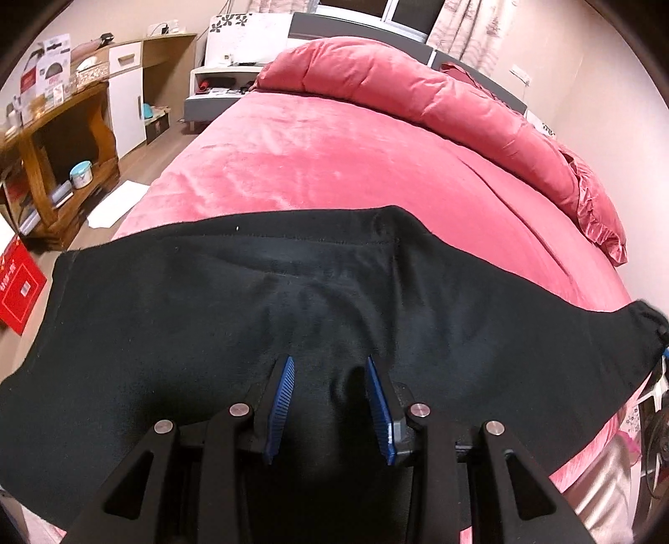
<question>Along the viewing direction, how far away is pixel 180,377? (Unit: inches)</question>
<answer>4 in</answer>
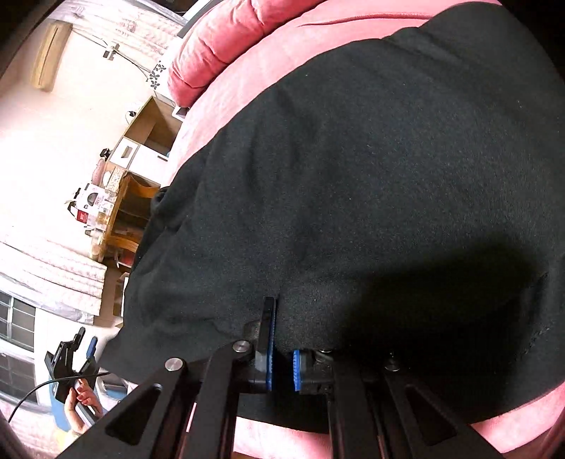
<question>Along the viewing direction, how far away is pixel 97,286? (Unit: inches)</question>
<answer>38 in</answer>
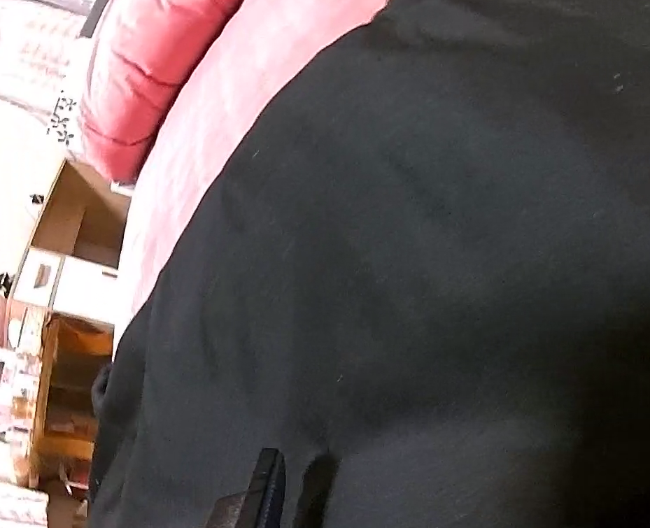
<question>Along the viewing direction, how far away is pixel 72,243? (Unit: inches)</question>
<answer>73 in</answer>
